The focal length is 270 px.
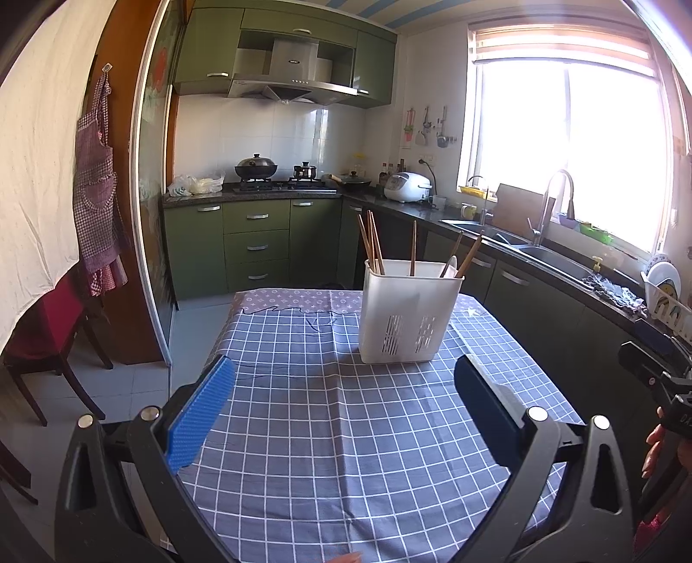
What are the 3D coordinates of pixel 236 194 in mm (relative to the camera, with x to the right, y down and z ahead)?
(-707, -589, 1593)

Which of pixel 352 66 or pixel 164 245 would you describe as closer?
pixel 164 245

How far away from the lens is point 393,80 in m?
1.805

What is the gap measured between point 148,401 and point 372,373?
1.220m

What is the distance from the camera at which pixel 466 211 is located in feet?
4.730

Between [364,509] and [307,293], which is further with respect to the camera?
[307,293]

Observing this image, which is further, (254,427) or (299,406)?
(299,406)

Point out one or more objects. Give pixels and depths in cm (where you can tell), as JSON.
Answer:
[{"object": "red chair", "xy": [47, 333]}, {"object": "white spoon", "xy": [450, 265], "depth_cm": 40.8}, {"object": "blue checked tablecloth", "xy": [328, 415], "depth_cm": 31.8}, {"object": "white slotted utensil holder", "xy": [409, 313], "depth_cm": 37.8}]

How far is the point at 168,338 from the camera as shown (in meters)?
1.311

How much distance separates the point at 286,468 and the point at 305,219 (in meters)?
1.766

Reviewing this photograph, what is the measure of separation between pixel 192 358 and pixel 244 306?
1061 millimetres

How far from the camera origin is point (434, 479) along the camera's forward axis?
232mm

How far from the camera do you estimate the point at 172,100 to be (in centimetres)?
131.6

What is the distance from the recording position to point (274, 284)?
198.3 cm

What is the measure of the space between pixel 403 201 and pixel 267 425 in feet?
5.574

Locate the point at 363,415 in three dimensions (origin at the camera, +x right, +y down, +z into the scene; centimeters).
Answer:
(2.6, 17.4, 32.2)

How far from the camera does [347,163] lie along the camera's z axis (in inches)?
93.63

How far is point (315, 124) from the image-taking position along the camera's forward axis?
2.083 metres
